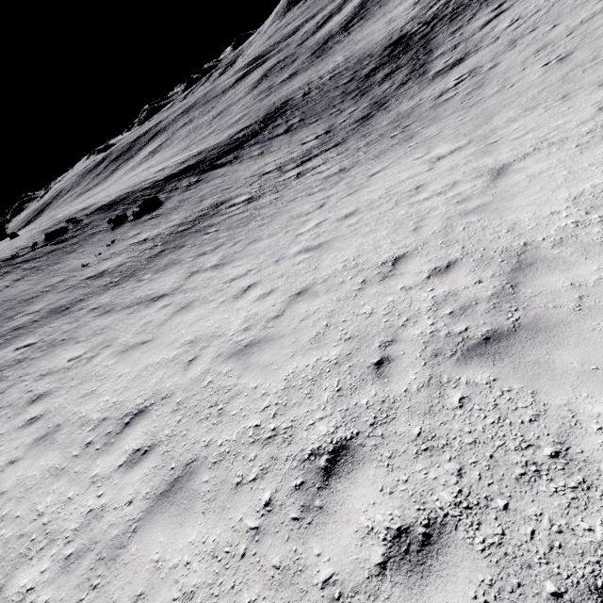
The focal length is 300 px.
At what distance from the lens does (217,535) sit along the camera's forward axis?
10.4 ft

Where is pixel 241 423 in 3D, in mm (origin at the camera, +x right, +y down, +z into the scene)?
(-863, 1759, 4348)

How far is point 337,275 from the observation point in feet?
22.5

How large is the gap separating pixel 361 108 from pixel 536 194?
21.0 m

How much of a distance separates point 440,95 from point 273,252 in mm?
14924

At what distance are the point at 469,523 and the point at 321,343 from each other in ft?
10.0

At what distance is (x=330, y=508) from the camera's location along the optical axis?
2.95 meters

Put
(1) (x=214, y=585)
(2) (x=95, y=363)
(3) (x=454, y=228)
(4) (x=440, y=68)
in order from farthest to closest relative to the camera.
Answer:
(4) (x=440, y=68) > (2) (x=95, y=363) > (3) (x=454, y=228) > (1) (x=214, y=585)

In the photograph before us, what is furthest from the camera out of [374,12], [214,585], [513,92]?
[374,12]

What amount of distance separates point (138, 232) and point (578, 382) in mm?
22756

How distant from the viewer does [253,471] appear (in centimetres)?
362

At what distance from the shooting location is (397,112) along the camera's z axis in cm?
1862

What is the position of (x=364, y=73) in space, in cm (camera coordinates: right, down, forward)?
(585, -2126, 2817)

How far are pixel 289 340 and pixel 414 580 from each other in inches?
146

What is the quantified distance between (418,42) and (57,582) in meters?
36.6

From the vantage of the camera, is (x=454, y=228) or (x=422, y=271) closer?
(x=422, y=271)

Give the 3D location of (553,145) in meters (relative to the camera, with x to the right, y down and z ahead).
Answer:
(6.16, -3.81, 7.37)

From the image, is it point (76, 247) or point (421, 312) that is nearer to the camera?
point (421, 312)

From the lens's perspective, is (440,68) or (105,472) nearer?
(105,472)

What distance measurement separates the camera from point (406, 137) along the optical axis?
14.8m

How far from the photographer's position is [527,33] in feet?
54.5

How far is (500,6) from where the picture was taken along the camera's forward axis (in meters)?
21.8

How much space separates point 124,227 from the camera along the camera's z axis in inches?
870
